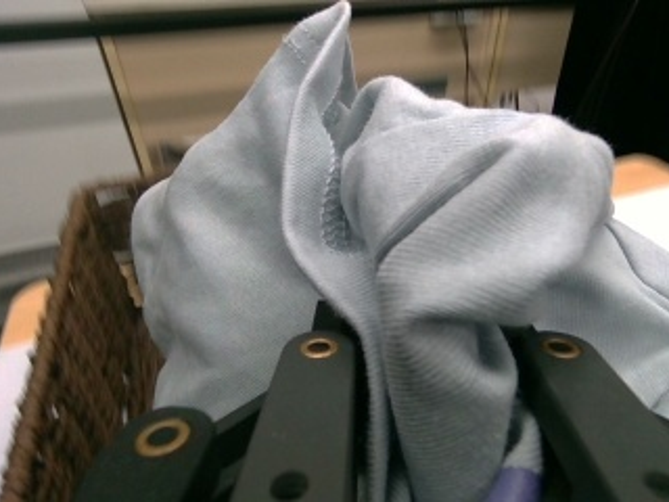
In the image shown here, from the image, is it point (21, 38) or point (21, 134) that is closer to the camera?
point (21, 38)

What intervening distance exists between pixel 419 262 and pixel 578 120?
5.542ft

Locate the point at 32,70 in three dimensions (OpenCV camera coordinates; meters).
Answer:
(-0.739, -0.444, 1.157)

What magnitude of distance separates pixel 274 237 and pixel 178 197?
0.108 ft

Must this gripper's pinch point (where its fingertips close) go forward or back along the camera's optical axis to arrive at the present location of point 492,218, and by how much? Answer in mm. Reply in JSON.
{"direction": "back", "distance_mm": 45}

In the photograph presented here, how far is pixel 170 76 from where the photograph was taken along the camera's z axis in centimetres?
129.1

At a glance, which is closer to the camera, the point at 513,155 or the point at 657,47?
the point at 513,155

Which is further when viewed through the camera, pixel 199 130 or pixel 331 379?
pixel 199 130

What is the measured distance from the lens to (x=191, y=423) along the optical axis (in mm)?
62

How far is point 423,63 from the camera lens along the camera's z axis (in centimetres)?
149.4

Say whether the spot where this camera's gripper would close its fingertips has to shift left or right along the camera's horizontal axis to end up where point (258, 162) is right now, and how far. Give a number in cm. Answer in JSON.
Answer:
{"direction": "left", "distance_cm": 3.6}

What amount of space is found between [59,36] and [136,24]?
136 millimetres

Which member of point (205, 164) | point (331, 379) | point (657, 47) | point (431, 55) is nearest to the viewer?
point (331, 379)

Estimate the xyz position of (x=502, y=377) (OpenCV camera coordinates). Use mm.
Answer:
(26, 20, 69)

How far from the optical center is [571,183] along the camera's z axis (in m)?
0.070

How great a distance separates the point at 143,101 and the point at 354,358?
1.414 meters

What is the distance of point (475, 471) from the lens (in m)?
0.069

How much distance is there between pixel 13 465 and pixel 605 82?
5.533ft

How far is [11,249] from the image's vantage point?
138.7 cm

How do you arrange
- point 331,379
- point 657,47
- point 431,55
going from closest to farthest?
point 331,379
point 657,47
point 431,55

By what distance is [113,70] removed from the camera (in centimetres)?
123.7

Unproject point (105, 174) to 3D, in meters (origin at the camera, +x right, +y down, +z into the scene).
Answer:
(-0.661, -0.221, 1.356)

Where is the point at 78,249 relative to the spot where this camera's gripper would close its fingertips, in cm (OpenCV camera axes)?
(-16.3, -0.8, 15.5)

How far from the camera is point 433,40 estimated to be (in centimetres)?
146.4

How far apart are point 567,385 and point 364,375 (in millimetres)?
32

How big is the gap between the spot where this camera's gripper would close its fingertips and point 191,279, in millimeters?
52

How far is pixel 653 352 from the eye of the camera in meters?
0.096
